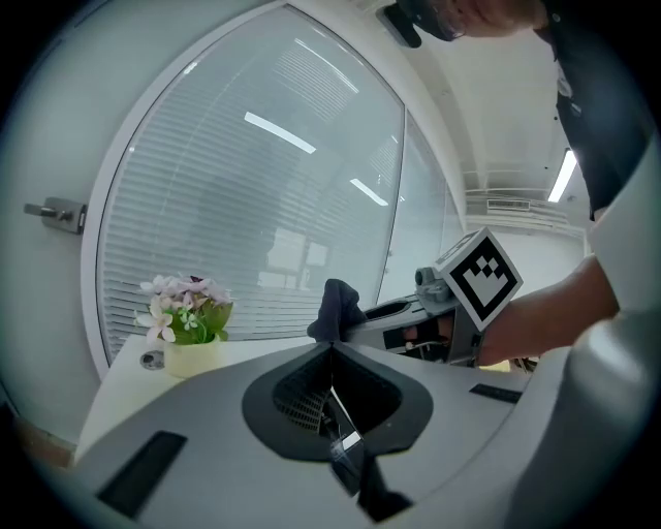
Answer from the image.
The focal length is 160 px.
Operator: distance from the point at (294,178) to the point at (438,196)? I need it in centimeters.
Robot: 152.3 cm
Operator: Farther one, the point at (342,182) or the point at (270,209)?
Robot: the point at (342,182)
Operator: How far into the scene is the point at (438,196), counting from the camera? I need it in centimeters.
Robot: 130.7 cm
Operator: does the point at (242,269) exceed 50 cm in distance from the camera
Reply YES or NO.
Robot: NO
Operator: Estimate how far from the lens the point at (198,315) is. I need it in centimeters.
Robot: 23.8 cm
Operator: I want to know how far the point at (294,178) is from the camera. I need it in centimeters.
Robot: 45.0 cm
Operator: What's the distance to the point at (320,184) from the camera position? I need it in centimeters.
Robot: 50.9 cm
